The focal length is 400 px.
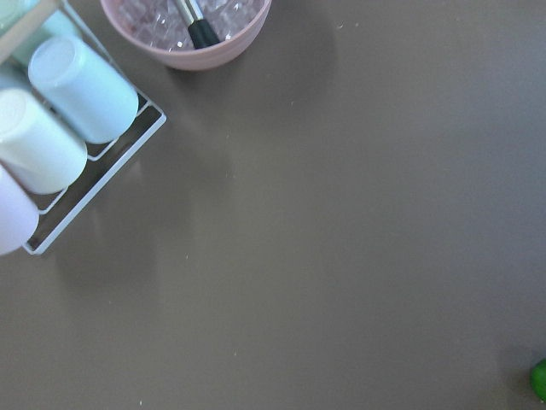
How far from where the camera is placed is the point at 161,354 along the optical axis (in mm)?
452

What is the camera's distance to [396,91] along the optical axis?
1.645 ft

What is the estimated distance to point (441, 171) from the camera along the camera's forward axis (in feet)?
1.578

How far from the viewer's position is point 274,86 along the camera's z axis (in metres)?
0.508

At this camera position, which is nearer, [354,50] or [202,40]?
[202,40]

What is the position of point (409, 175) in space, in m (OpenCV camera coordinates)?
(0.164, -0.039, 0.481)

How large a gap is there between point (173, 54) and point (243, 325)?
1.007 feet

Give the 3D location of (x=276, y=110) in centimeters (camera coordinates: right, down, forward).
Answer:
(0.4, -12.2, 50.2)

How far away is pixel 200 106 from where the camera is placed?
50.6cm

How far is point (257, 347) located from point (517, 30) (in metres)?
0.516

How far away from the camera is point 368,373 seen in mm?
442

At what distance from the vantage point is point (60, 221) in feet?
1.583

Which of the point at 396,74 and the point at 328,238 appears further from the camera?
the point at 396,74

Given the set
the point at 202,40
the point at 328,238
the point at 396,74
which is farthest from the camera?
the point at 396,74

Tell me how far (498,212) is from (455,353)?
0.172 meters

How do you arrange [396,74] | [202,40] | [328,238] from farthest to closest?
[396,74] > [328,238] > [202,40]

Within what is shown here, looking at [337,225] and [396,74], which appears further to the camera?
[396,74]

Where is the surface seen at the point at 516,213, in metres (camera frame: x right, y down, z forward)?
(0.288, 0.008, 0.469)

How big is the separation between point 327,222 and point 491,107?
0.831 ft

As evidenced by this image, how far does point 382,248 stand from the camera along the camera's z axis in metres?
0.466

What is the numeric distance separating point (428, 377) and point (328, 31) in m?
0.438

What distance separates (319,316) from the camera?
45.5 cm

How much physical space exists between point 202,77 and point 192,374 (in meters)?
0.362
